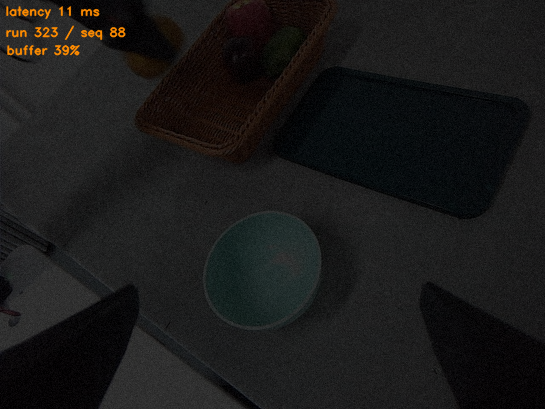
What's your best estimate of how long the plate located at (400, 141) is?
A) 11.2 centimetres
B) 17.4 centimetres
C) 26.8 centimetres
C
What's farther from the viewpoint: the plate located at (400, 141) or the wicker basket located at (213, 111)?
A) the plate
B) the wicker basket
B
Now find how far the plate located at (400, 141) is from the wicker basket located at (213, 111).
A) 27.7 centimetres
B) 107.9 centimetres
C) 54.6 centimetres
A
